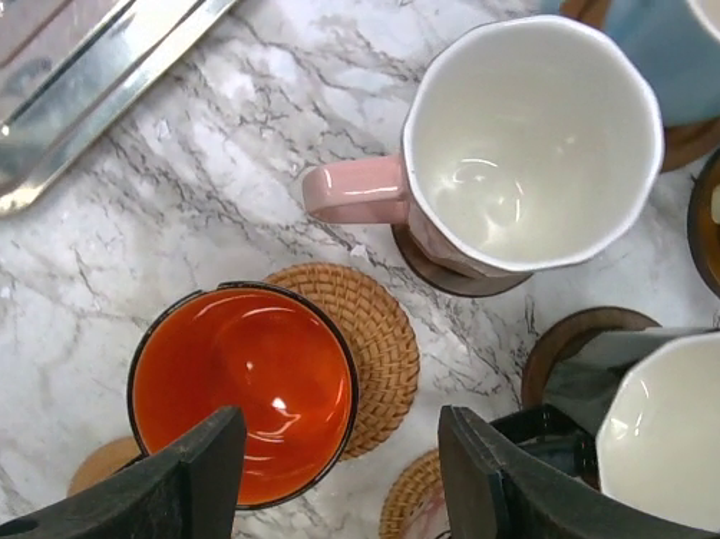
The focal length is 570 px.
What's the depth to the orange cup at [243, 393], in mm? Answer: 280 mm.
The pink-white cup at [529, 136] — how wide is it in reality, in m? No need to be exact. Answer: 0.08 m.
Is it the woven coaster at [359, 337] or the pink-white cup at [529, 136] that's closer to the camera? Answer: The pink-white cup.
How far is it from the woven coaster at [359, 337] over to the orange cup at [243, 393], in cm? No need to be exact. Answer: 7 cm.
